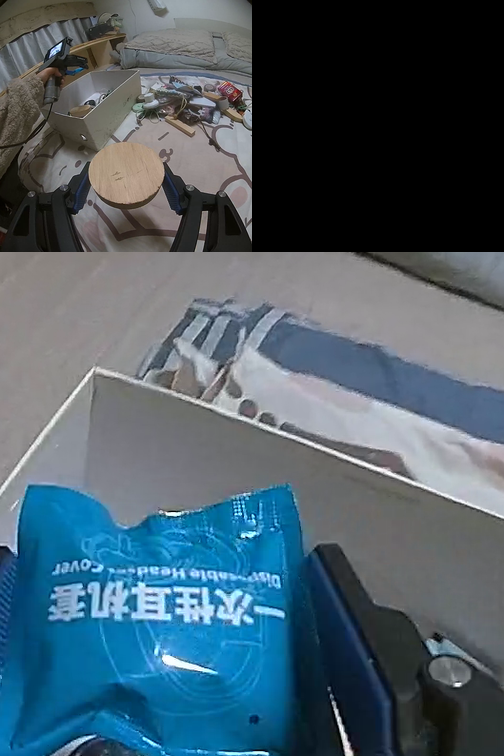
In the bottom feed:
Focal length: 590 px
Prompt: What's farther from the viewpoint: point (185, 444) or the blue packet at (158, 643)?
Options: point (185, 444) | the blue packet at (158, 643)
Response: point (185, 444)

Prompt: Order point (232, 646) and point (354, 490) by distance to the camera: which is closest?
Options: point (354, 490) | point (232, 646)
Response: point (232, 646)

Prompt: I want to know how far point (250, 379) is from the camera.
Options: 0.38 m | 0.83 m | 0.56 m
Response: 0.38 m

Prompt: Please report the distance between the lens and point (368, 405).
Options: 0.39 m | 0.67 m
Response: 0.39 m

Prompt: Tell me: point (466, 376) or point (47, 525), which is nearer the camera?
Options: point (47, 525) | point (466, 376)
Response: point (47, 525)

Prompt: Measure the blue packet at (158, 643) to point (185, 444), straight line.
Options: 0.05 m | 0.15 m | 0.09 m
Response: 0.15 m

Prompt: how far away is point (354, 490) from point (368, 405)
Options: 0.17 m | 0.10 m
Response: 0.17 m

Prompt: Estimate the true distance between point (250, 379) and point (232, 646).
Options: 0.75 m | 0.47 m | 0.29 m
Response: 0.29 m

